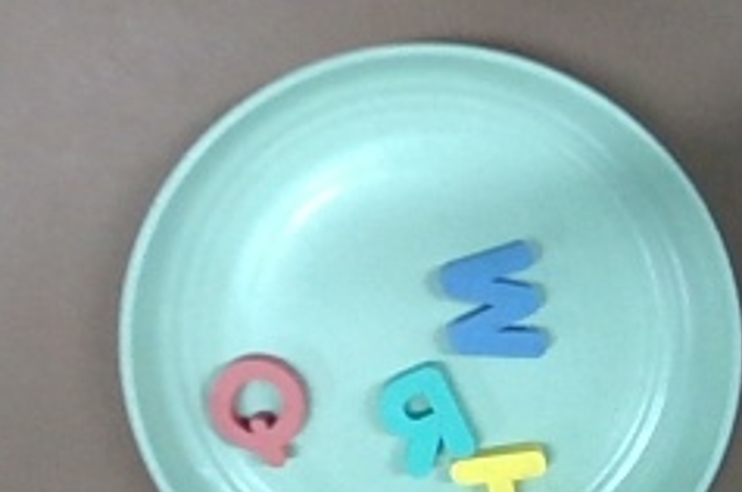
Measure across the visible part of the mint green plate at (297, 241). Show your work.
Real size ~ 20.0 cm
Edge pixels: (160, 491), (697, 193)
Size in the image = sqrt((697 - 160)**2 + (491 - 193)**2) = 614 px
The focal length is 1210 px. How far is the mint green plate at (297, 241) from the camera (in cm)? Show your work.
Depth = focal length * real size / size in the image = 1210 * 20.0 / 614 = 39.4 cm
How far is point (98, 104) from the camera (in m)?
0.42
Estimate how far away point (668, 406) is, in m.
0.40
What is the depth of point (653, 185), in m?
0.38
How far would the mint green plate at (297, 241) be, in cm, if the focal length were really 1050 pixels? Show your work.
Depth = focal length * real size / size in the image = 1050 * 20.0 / 614 = 34.2 cm
